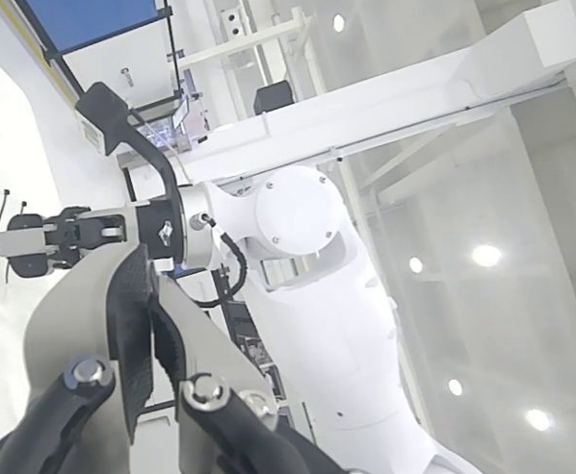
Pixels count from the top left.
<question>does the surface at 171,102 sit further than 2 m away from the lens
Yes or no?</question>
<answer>yes</answer>
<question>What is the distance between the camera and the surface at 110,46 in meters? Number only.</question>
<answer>2.90</answer>
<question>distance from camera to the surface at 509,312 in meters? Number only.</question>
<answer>4.04</answer>
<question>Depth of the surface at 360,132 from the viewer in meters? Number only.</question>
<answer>3.45</answer>
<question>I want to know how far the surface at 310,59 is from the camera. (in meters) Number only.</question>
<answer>5.42</answer>
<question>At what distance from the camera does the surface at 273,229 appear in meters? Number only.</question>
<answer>0.37</answer>
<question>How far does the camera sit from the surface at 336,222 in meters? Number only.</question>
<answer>0.39</answer>
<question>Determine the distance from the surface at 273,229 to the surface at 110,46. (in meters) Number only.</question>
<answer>3.09</answer>
